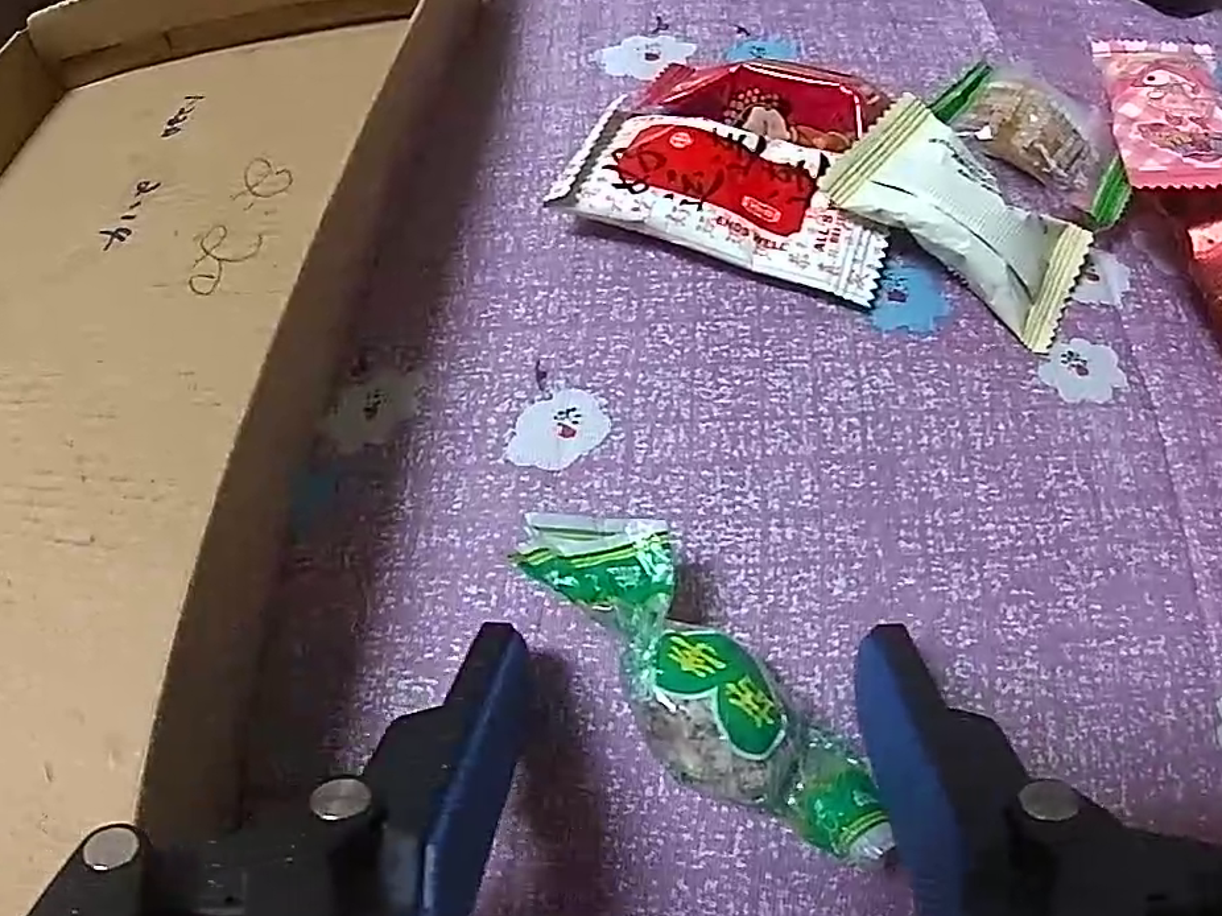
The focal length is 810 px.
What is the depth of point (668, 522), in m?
0.140
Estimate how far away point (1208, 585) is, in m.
0.128
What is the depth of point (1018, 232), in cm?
15.5
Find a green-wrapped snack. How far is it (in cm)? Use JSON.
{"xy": [719, 719], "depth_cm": 10.4}
